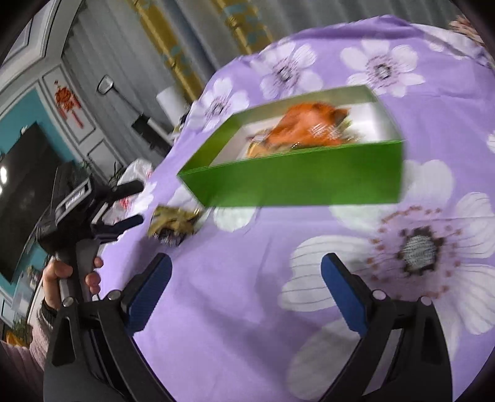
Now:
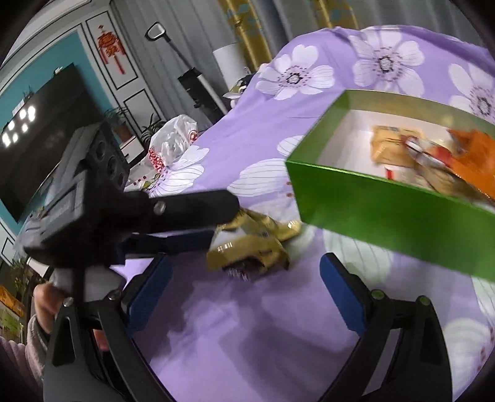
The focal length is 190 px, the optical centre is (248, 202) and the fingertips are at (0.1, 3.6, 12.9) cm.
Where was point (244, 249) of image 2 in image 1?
[161, 222]
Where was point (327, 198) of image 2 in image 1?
[215, 187]
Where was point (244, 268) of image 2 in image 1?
[169, 236]
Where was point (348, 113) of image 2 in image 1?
[238, 129]
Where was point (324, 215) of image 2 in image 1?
[216, 198]
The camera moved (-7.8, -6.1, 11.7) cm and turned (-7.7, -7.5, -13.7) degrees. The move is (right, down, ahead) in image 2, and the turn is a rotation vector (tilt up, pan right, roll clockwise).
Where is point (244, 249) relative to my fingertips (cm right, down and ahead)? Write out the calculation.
Same point in image 1: (161, 222)
Lens distortion: small
With the camera's turn undone = (161, 222) rotated by (7.7, 7.5, 13.7) degrees = (190, 179)
Shift in y = 179 − 249 = -70 px
Pixels from centre = 179 − 202 = -23 px
Depth = (focal length × move down − pixels from centre × move ahead) ÷ shift = (190 × (-6.1) − (-23) × 11.7) ÷ (-70) = (-1159 − (-269.1)) ÷ (-70) = -889.9 ÷ (-70) = 12.7 cm
Right of the camera ≈ -0.3 cm
Down from the camera ≈ 3.3 cm
Offset = (right, down, depth) − fingertips = (-0.3, 3.3, 12.7) − (0.1, 3.6, 12.9) = (-0.4, -0.3, -0.2) cm
Between the fingers? yes
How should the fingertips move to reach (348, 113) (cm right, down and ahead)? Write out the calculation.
Same point in image 1: (238, 129)
Lens distortion: too large to triangulate
Depth by eye ≈ 23.0 cm
Right of the camera ≈ 14.7 cm
Down from the camera ≈ -13.2 cm
Offset = (right, down, depth) − fingertips = (14.7, -13.2, 23.0) − (0.1, 3.6, 12.9) = (14.6, -16.8, 10.1) cm
Between the fingers? no
